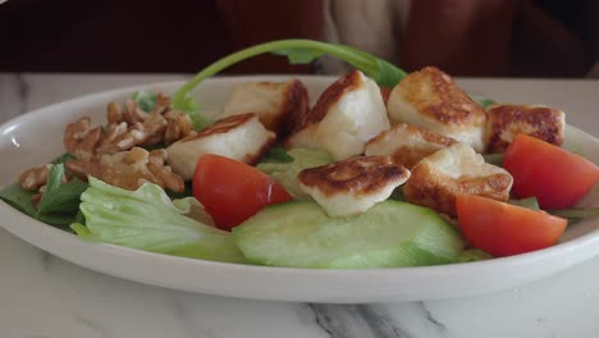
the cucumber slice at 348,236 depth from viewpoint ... 17.3 in.
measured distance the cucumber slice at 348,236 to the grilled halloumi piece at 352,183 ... 0.8 in.
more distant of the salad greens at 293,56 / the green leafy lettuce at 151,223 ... The salad greens.
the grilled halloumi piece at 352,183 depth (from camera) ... 17.6 in.
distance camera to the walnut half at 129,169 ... 20.0 in.
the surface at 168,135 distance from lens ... 21.8 in.
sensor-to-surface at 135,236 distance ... 17.7 in.
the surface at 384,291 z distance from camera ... 16.2 in.
